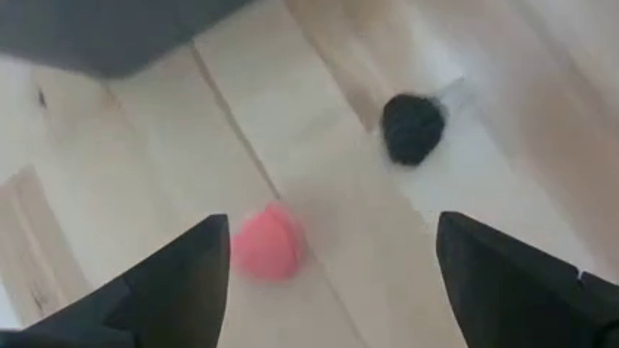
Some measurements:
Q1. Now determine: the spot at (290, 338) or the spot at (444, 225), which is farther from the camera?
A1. The spot at (290, 338)

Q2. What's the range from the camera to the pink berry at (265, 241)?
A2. 6.8 inches

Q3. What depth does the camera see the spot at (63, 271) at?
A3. 8.2 inches

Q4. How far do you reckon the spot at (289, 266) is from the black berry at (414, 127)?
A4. 2.7 inches

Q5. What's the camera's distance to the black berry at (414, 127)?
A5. 6.8 inches

